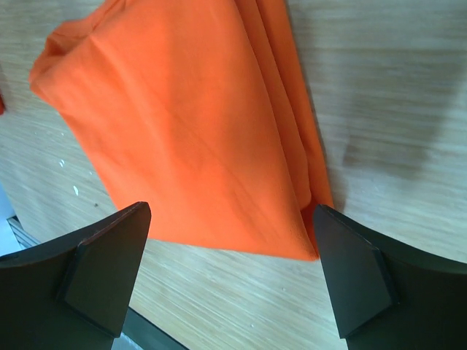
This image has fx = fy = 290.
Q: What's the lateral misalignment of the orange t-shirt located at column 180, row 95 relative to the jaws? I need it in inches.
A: left 1.2
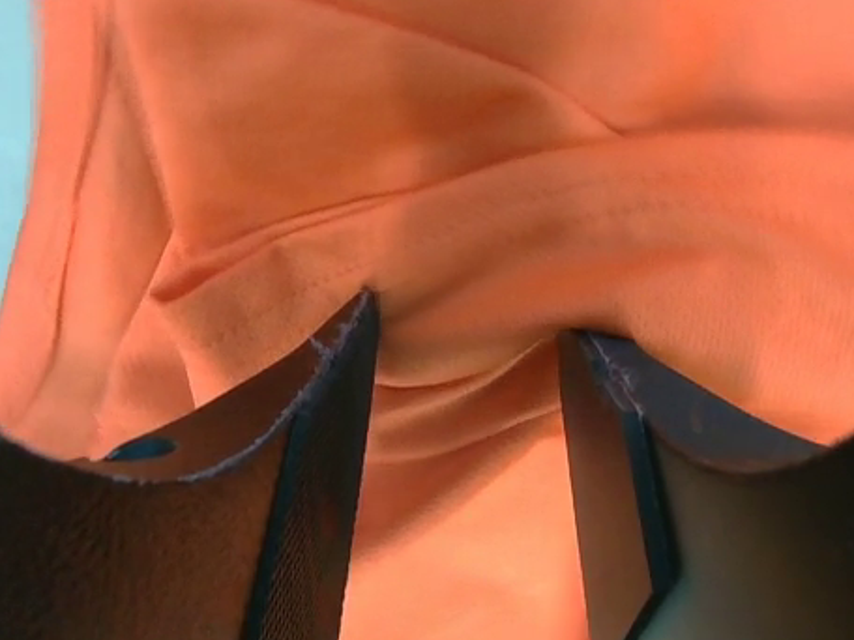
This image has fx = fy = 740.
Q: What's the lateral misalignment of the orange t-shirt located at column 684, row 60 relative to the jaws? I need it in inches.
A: right 1.6
